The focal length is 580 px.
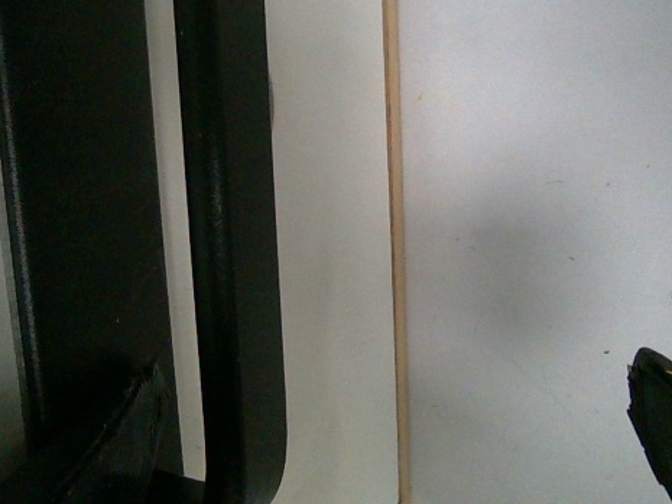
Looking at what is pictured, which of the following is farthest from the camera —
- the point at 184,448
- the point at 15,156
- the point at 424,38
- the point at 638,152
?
the point at 424,38

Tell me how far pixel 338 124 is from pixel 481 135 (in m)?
0.07

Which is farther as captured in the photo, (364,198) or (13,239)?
(364,198)

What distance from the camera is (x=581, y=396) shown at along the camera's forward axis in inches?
8.61

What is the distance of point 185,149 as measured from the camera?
0.265 feet

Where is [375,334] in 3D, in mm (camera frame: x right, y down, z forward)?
(15, 31, 217)

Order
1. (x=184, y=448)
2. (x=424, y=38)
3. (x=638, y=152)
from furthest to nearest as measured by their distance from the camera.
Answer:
(x=424, y=38)
(x=638, y=152)
(x=184, y=448)

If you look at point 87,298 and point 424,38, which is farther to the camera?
point 424,38

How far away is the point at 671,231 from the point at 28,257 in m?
0.20

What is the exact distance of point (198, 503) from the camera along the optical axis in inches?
3.59

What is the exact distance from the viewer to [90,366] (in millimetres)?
91

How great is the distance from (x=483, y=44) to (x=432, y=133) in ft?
0.12

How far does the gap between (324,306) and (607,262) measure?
0.344ft

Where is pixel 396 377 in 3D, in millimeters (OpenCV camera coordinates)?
(25, 51, 238)

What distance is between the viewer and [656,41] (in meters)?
0.19

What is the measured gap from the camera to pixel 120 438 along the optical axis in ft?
0.27

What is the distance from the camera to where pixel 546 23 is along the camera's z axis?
202mm

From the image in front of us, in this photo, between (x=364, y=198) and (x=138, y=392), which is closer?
(x=138, y=392)

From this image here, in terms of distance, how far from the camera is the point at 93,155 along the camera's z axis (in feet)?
0.29

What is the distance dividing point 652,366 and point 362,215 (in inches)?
4.72

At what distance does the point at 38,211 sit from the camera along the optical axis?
8.1 centimetres

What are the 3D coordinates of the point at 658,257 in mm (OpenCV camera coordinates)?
(111, 2, 199)
